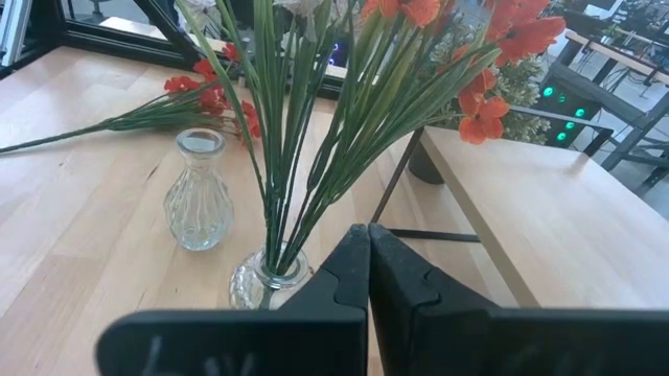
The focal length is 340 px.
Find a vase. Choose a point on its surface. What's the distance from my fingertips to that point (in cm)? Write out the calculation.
Where the fingertips would meet: at (366, 244), depth ≈ 10.9 cm
Vase: at (199, 203), depth ≈ 30.9 cm
Ahead = object depth − fingertip depth = 30.9 − 10.9 = 20.0 cm
Right of the fingertips ≈ -13.3 cm
Down from the fingertips ≈ -0.3 cm
Distance = √(ahead² + right² + down²) = √(20.0² + (-13.3)² + (-0.3)²) = 24.0 cm
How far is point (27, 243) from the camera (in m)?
0.282
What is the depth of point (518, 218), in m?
0.234
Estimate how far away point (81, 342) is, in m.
0.238
